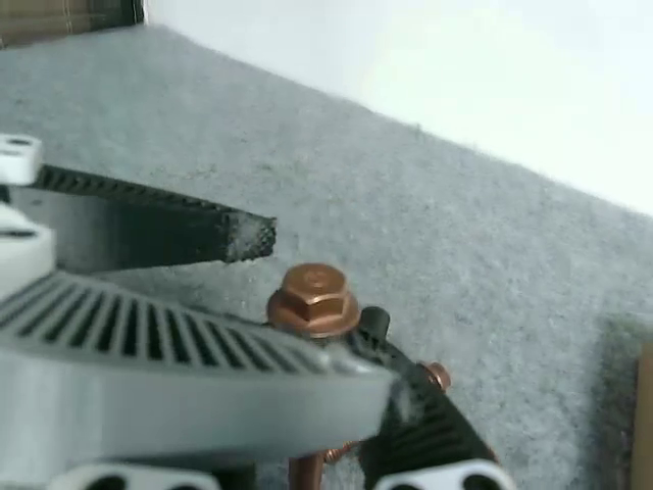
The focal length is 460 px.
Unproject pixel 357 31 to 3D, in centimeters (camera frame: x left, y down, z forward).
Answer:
(-2.0, -22.5, 48.5)

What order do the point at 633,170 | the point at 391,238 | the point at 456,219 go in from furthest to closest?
the point at 633,170, the point at 456,219, the point at 391,238

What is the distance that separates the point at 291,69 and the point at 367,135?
162 mm

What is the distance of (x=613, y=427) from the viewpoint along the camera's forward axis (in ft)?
0.764

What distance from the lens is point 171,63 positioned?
0.566 metres

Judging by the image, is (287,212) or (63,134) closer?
(287,212)

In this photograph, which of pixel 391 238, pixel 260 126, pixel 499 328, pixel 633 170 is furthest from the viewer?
pixel 260 126

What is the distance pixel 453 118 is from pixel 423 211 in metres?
0.149

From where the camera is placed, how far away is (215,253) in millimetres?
118

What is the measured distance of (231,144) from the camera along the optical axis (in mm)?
421

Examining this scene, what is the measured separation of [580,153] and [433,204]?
0.151 m

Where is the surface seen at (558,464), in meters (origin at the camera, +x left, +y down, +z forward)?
(-0.102, 0.102, 0.214)

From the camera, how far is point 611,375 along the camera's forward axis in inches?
10.20

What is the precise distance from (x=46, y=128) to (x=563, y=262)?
0.443 meters

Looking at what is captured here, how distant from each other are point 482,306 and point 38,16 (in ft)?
2.202

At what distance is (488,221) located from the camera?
0.368m

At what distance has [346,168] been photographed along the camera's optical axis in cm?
40.9

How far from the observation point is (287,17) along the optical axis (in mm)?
529

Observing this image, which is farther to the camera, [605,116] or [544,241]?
[605,116]

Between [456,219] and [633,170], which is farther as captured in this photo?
[633,170]

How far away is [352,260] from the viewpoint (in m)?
0.312

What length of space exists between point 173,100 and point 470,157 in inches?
12.18

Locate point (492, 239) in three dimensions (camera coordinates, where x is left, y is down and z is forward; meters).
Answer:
(-0.116, -0.005, 0.349)
